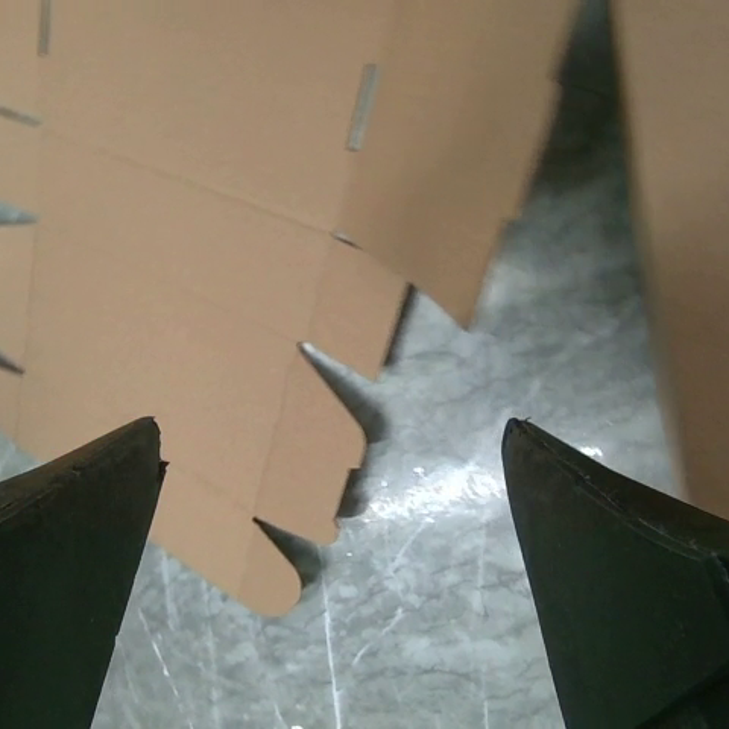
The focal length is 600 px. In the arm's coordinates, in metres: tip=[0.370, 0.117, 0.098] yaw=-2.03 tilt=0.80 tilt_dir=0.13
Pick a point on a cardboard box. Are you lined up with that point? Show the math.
Cardboard box: pixel (207, 166)
Going straight down, the gripper lands at: (454, 364)
Offset right in the picture ~ -0.113 m
Offset up in the picture ~ 0.075 m
Picture right, in the arm's axes = (cos(yaw), sin(yaw)) = (cos(-2.03), sin(-2.03)) = (-0.443, -0.896)
Picture up, in the arm's axes = (-sin(yaw), cos(yaw)) = (0.896, -0.443)
Move = offset right * picture right + offset up * picture up = -0.113 * (-0.443, -0.896) + 0.075 * (0.896, -0.443) = (0.117, 0.068) m
New position = tip + move = (0.370, 0.117) + (0.117, 0.068) = (0.487, 0.185) m
Distance to move = sqrt(0.117**2 + 0.068**2) = 0.135 m
Lined up (within 0.02 m)? 0.135 >= 0.02, so no
